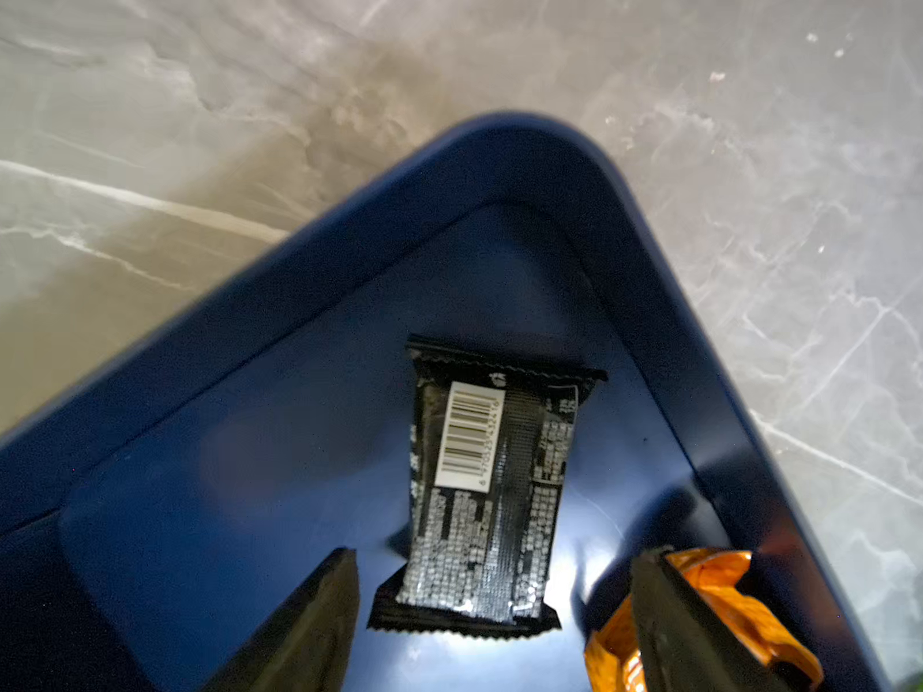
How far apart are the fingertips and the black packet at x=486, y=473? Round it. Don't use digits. two centimetres
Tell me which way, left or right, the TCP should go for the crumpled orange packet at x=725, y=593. right
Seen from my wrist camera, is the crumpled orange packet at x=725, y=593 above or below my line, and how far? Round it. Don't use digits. down: two centimetres
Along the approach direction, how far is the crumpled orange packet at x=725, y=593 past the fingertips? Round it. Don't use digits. one centimetre
